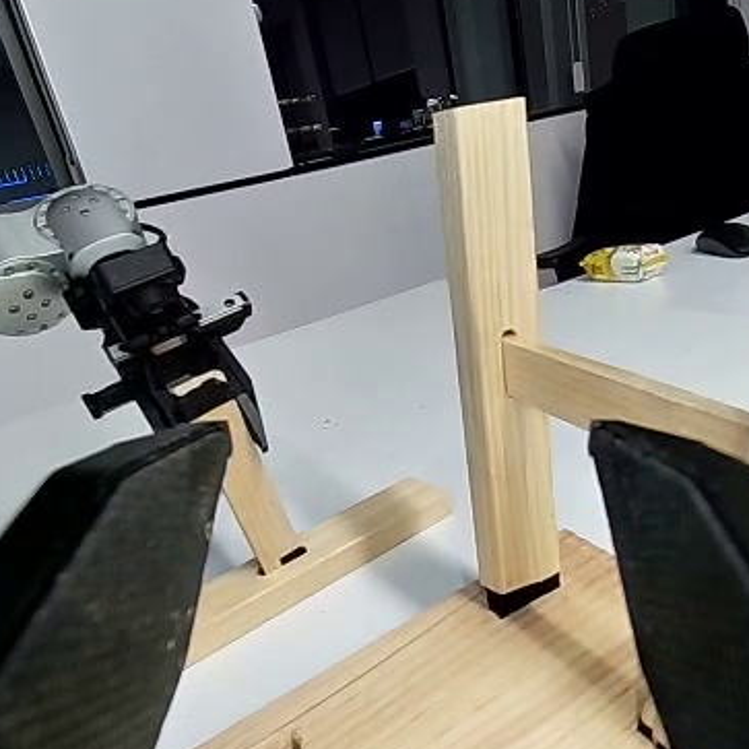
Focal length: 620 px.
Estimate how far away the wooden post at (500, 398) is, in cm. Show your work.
Physical size ≈ 21.5 cm
Edge pixels: (479, 106), (516, 608)
Size in pixels = √((516 - 479)² + (608 - 106)²) = 503 px
Distance = focal length × physical size / size in pixels = 620 × 21.5 / 503 = 26.5 cm
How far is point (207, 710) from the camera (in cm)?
29.2
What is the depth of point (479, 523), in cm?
28.9
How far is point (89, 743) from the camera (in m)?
0.065
